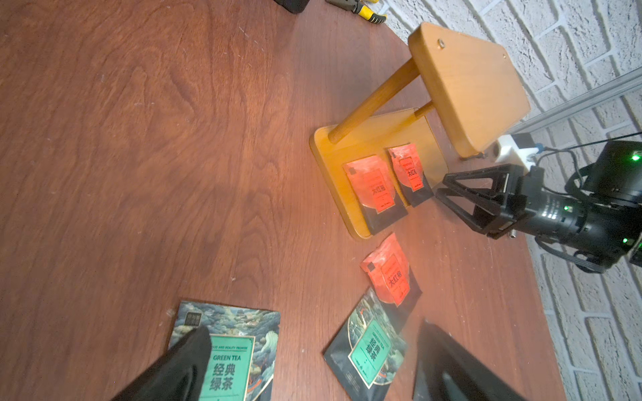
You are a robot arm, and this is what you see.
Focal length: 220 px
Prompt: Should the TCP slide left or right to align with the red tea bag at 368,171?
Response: right

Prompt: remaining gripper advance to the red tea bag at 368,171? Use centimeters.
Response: 21.9 cm

